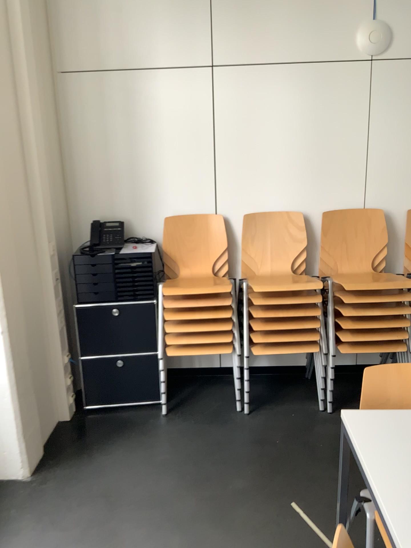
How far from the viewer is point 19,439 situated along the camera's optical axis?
2.30 meters

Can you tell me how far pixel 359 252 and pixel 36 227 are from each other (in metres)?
2.03

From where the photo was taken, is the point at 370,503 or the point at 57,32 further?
the point at 57,32

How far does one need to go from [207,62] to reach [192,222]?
1013 millimetres

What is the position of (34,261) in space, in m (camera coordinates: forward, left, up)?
(2.55, 0.95, 0.04)

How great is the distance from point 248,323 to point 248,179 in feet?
3.22

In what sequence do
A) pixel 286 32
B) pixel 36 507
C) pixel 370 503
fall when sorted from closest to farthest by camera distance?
pixel 370 503 < pixel 36 507 < pixel 286 32

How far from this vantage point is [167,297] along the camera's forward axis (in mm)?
2742

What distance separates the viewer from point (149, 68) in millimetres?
2896

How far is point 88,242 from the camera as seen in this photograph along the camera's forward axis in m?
3.06

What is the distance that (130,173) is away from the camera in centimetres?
306

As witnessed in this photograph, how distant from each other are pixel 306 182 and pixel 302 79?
25.3 inches

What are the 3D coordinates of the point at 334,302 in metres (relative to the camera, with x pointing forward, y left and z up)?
(2.72, -0.77, -0.20)

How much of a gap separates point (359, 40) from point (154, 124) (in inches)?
54.3

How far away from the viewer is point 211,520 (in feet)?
6.78

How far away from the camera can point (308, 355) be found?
2900 millimetres

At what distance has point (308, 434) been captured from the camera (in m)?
2.66

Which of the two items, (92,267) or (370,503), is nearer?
(370,503)

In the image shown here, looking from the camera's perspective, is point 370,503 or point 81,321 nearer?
point 370,503

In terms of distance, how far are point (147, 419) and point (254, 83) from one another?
2.22m

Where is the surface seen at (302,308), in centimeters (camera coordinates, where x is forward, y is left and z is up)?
(274, -58, -24)

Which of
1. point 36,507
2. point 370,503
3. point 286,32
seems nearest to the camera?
point 370,503

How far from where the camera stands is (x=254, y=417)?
2.85 metres
